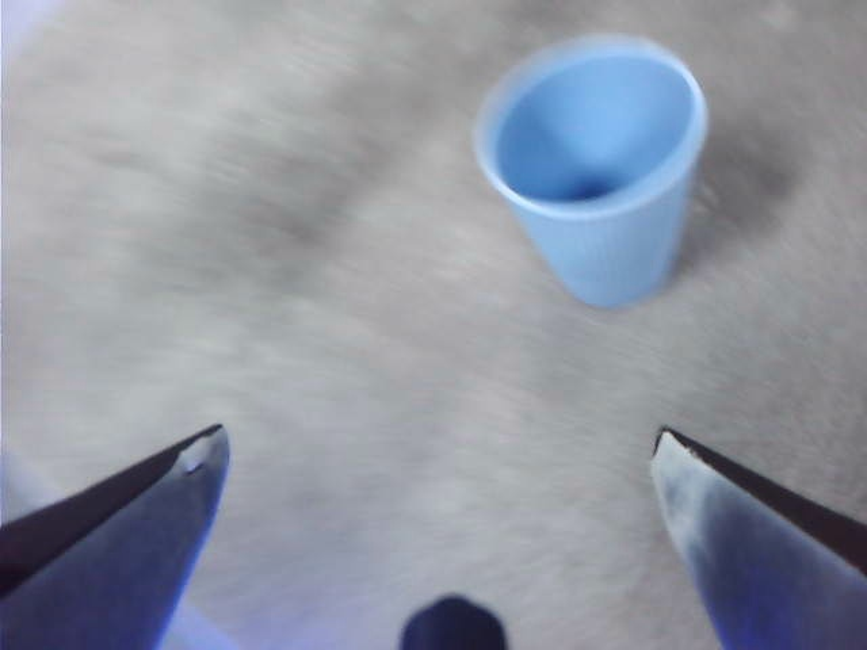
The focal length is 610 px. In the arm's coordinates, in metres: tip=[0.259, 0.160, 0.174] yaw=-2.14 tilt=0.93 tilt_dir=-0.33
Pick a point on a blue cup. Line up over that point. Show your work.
Blue cup: at (591, 134)
Where the gripper would land: (551, 560)
Error right in the image ≈ 0.042 m
Error up in the image ≈ 0.157 m
Image right, in the arm's axes = (cos(yaw), sin(yaw)) = (cos(-2.14), sin(-2.14)) = (-0.539, -0.842)
Image up, in the arm's axes = (-sin(yaw), cos(yaw)) = (0.842, -0.539)
Move = error right * image right + error up * image up = 0.042 * (-0.539, -0.842) + 0.157 * (0.842, -0.539) = (0.110, -0.120) m
Goal = tip + move = (0.259, 0.160) + (0.110, -0.120) = (0.369, 0.040) m
Length of the move = sqrt(0.110^2 + (-0.120)^2) = 0.163 m
Lined up before moving (within 0.02 m)? 0.163 >= 0.02, so no
